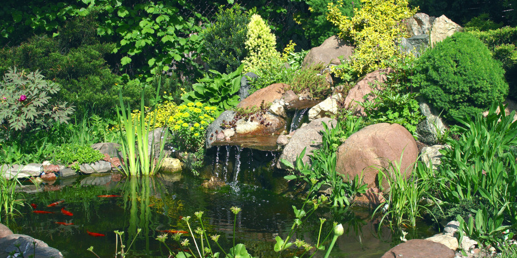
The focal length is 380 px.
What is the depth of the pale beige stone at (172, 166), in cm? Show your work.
Opposite edges: (160, 168), (182, 168)
Physical span ≈ 41.1 cm
Apparent span = 182 − 160 = 22 px
Depth = focal length × physical span ÷ apparent span = 380 × 41.1 ÷ 22 = 709.9 cm
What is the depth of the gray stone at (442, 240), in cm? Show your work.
Opposite edges: (426, 238), (456, 249)
Physical span ≈ 27.5 cm
Apparent span = √((456 − 426)² + (249 − 238)²) = 32 px
Depth = focal length × physical span ÷ apparent span = 380 × 27.5 ÷ 32 = 326.6 cm
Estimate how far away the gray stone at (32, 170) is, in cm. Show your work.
Opposite edges: (21, 170), (41, 171)
Physical span ≈ 33.8 cm
Apparent span = √((41 − 21)² + (171 − 170)²) = 20 px
Depth = focal length × physical span ÷ apparent span = 380 × 33.8 ÷ 20 = 642.2 cm
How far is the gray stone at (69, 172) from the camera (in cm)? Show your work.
Opposite edges: (59, 175), (76, 172)
Physical span ≈ 30.0 cm
Apparent span = √((76 − 59)² + (175 − 172)²) = 17 px
Depth = focal length × physical span ÷ apparent span = 380 × 30.0 ÷ 17 = 670.6 cm
